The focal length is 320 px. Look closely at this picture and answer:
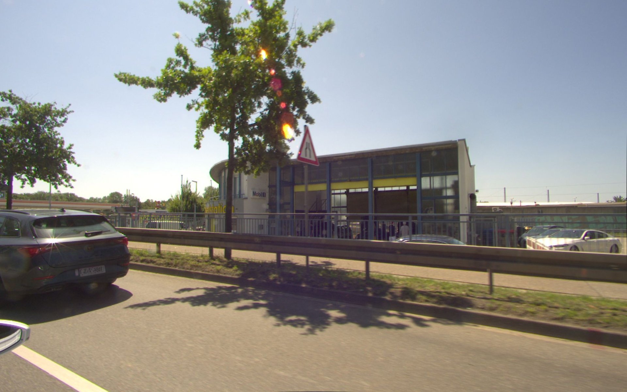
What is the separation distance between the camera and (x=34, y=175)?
15900 mm

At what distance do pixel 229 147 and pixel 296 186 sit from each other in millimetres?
16200

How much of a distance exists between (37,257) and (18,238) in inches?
25.9

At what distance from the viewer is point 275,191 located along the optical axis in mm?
25270

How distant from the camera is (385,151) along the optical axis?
2020 centimetres

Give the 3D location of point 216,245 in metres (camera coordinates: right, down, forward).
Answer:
(-2.20, 0.94, 7.24)

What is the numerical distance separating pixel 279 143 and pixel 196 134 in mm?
2504

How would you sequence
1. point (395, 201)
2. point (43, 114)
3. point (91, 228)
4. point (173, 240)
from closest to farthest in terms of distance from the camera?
point (91, 228)
point (173, 240)
point (43, 114)
point (395, 201)

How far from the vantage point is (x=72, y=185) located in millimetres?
15543

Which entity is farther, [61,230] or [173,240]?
[173,240]

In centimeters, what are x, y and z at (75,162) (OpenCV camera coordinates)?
(-1060, -170, 1427)

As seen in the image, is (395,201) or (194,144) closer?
(194,144)

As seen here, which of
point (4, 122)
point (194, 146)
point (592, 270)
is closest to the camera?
point (592, 270)

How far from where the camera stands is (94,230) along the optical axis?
17.0ft

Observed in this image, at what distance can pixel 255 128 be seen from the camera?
8736 millimetres

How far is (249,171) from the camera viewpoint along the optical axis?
888 centimetres

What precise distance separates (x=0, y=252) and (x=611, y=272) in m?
8.19

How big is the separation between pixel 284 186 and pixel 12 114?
15.5m

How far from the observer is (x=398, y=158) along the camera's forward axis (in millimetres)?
20458

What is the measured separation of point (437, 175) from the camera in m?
19.2

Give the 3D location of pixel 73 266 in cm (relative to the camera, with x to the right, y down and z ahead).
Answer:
(-350, 90, 466)

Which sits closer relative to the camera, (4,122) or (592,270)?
(592,270)

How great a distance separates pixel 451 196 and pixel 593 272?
1560 cm
